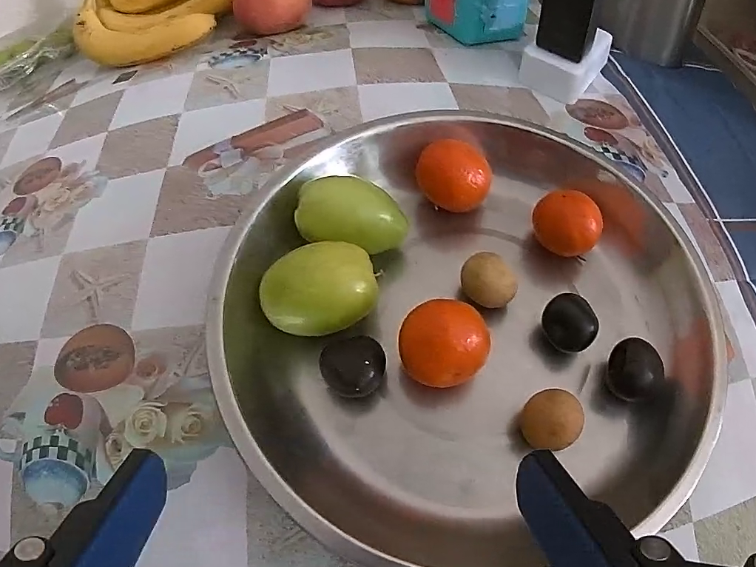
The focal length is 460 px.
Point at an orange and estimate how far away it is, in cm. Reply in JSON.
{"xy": [444, 338], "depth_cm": 16.5}
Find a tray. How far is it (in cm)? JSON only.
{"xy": [404, 475], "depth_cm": 17.5}
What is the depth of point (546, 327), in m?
0.186
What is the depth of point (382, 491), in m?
0.171
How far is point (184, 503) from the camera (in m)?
0.177
